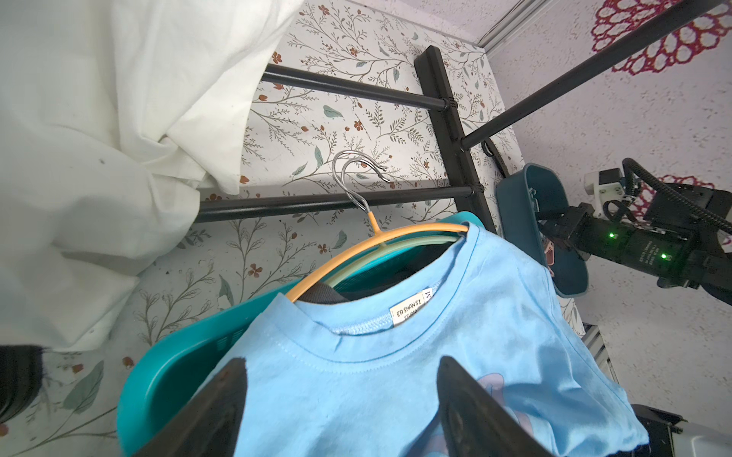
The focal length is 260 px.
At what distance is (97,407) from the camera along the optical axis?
19.2 centimetres

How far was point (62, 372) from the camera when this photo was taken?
187mm

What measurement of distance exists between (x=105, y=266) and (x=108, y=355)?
0.227 feet

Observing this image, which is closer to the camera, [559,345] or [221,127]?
[221,127]

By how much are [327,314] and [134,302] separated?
173 millimetres

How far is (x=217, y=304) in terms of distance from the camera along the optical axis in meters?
0.24

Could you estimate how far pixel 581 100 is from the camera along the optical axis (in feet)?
1.96

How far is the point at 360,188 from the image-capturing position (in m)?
0.36

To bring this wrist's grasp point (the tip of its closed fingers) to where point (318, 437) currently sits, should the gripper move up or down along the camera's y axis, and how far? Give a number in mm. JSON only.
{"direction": "down", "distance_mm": 66}

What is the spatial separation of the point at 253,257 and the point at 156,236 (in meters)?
0.09

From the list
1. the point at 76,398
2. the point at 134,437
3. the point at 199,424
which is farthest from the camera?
the point at 76,398

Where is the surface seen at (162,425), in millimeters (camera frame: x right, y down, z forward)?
(-97, 98, 134)

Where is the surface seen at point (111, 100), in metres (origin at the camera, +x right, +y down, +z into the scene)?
(-0.143, -0.072, 0.154)

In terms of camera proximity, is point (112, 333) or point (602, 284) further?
point (602, 284)

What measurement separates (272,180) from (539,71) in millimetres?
742

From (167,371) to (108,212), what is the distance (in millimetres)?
103

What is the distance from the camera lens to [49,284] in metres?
0.14

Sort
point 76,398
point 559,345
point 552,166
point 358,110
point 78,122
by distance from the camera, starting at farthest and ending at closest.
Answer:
1. point 552,166
2. point 358,110
3. point 559,345
4. point 76,398
5. point 78,122

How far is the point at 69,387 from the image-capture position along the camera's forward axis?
0.612 ft

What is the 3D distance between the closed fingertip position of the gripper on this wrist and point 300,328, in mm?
66

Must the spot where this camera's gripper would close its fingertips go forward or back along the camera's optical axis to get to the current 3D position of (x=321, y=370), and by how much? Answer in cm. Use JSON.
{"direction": "forward", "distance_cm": 6.3}

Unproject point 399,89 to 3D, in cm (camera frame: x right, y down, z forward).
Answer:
(9.1, -22.8, 45.5)

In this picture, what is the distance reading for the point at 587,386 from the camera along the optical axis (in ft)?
0.80

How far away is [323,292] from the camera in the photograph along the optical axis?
0.17 meters

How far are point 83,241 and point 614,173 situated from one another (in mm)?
688

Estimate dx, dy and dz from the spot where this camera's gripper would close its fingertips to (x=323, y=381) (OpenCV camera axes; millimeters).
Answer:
(-16, 39, 63)

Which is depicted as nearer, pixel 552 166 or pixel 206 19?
pixel 206 19
